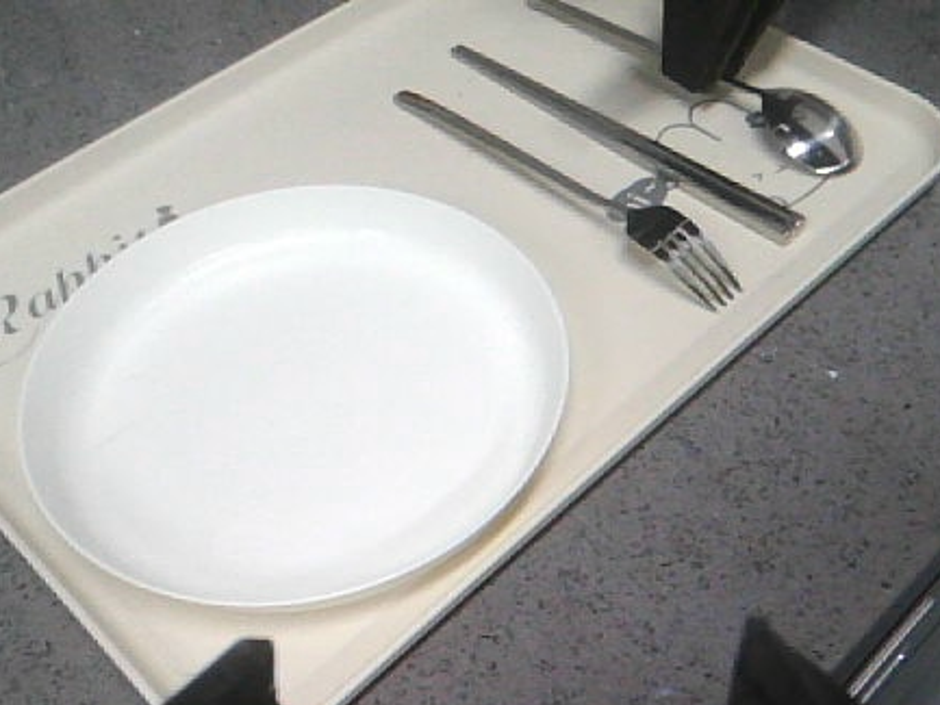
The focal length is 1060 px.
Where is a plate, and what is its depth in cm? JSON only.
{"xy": [302, 391], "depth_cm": 37.5}
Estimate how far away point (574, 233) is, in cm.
41.9
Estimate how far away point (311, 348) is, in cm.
38.7
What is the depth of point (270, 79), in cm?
48.3
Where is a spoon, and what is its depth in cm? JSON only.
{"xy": [808, 129], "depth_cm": 43.6}
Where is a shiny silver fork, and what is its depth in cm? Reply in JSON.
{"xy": [658, 228], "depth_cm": 39.6}
